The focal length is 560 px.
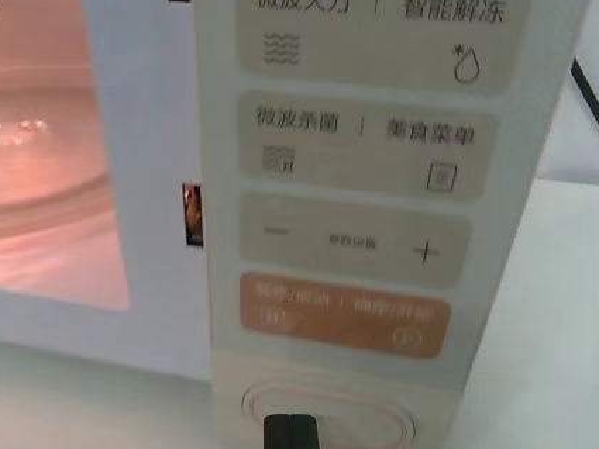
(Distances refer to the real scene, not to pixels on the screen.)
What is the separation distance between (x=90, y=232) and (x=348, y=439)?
0.497 ft

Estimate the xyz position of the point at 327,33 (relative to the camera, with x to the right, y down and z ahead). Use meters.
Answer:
(0.006, -0.041, 0.120)

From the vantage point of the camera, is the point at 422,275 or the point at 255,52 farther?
the point at 422,275

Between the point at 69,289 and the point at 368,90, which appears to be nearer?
the point at 368,90

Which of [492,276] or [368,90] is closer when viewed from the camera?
[368,90]

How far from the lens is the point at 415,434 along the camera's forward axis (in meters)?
0.182

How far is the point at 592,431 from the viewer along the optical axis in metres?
0.241

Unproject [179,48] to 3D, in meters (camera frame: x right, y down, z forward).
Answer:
(-0.028, -0.041, 0.130)

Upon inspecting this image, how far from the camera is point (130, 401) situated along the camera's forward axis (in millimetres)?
236

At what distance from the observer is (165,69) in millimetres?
133

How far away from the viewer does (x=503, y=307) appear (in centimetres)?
30.9

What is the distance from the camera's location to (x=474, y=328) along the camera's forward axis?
155 mm

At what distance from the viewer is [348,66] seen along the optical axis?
0.123 metres

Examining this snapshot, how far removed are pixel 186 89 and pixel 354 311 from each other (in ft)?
0.249

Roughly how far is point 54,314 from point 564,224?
0.326m

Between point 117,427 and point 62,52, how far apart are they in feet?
1.088

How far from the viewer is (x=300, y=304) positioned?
16.1 centimetres

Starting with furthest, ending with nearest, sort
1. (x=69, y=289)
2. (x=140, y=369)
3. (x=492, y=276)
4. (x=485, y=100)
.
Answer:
1. (x=140, y=369)
2. (x=69, y=289)
3. (x=492, y=276)
4. (x=485, y=100)

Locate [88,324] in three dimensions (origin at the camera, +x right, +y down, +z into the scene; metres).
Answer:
(-0.087, 0.041, 0.222)

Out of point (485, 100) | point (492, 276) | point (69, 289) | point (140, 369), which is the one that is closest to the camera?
point (485, 100)

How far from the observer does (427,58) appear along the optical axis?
11.9 centimetres

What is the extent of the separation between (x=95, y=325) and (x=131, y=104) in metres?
0.116

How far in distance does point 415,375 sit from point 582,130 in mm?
330
